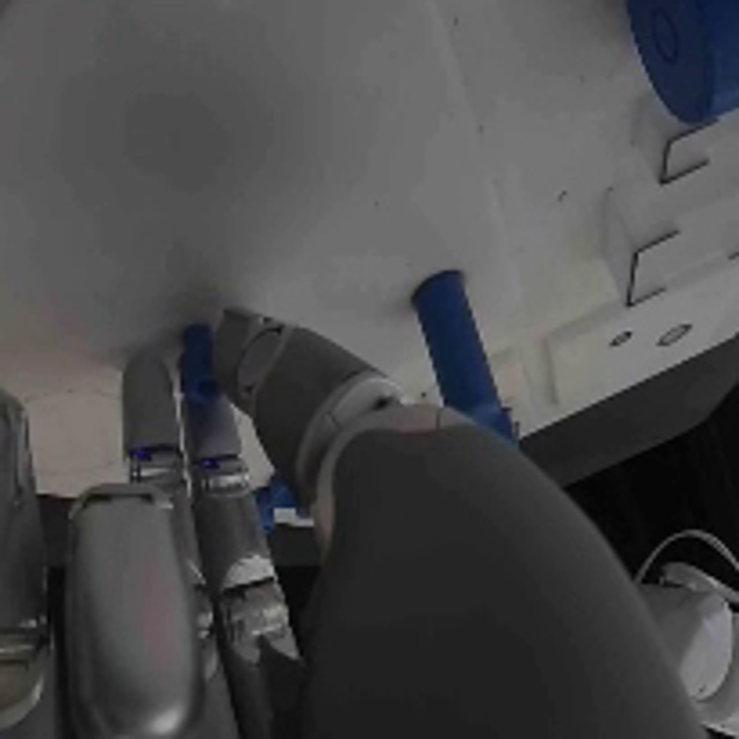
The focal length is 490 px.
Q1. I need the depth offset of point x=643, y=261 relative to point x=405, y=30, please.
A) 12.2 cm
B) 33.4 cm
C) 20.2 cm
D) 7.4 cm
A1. D

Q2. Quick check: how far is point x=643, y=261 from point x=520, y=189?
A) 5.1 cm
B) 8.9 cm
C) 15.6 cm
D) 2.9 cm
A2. A

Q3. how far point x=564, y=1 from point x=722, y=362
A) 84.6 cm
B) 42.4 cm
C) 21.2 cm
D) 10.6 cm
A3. B

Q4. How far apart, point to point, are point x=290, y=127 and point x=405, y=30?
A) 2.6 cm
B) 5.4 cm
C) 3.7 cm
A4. A

